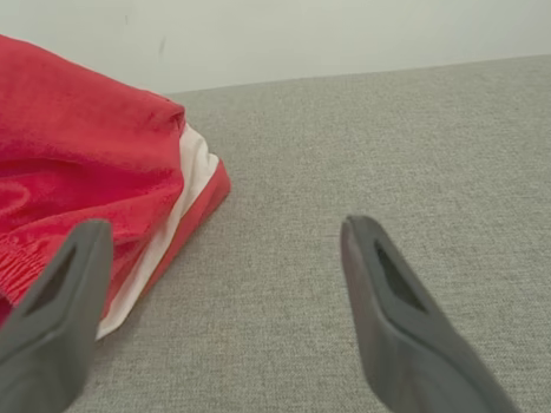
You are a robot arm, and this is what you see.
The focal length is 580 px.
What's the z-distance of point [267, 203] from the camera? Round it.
Estimated at 31 cm.
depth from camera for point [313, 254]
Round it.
27 cm, roughly.
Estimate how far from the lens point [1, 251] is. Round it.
It's roughly 20 cm from the lens.
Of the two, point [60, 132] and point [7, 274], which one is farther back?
Point [60, 132] is more distant.
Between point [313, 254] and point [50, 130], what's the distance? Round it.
About 13 cm apart.
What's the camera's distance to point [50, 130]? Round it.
The camera is 22 cm from point [50, 130].
